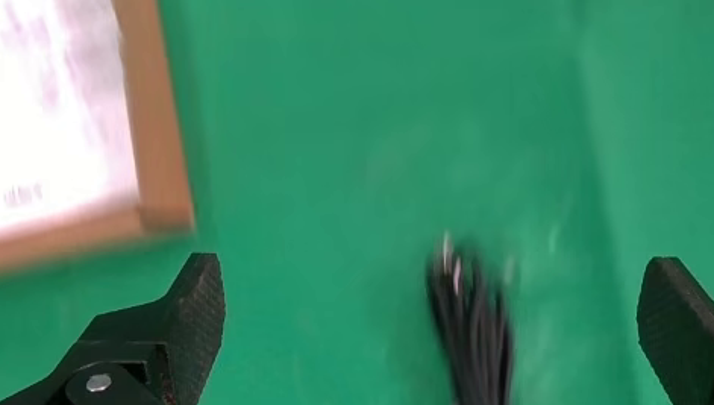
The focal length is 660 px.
<question>The point at (38,114) is it farther from camera than the point at (387,172)? (yes/no)</question>
<answer>Yes</answer>
<question>What's the straight distance from the point at (598,88) over to the point at (38,114)?</question>
<answer>That's roughly 34.1 cm.</answer>
<question>Say how far the point at (493,158) is from the point at (387,172).</question>
<answer>Roughly 5.8 cm.</answer>
<question>How far from the camera would you say the point at (84,144) is?</question>
<answer>Its depth is about 42.3 cm.</answer>
<question>The point at (458,184) — depth?</question>
<answer>Close to 35.1 cm.</answer>
<question>Depth of the point at (385,134) from the viewer?</question>
<answer>Roughly 36.5 cm from the viewpoint.</answer>
